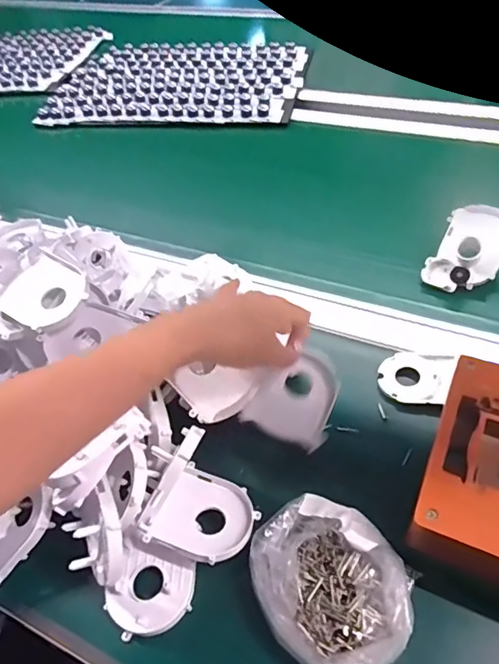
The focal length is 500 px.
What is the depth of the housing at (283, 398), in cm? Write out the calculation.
Edges: (317, 352), (275, 438)
Actual span ≈ 8.1 cm
Apparent span = √((317 - 275)² + (438 - 352)²) = 96 px
Distance = focal length × actual span / apparent span = 500 × 8.1 / 96 = 42.2 cm
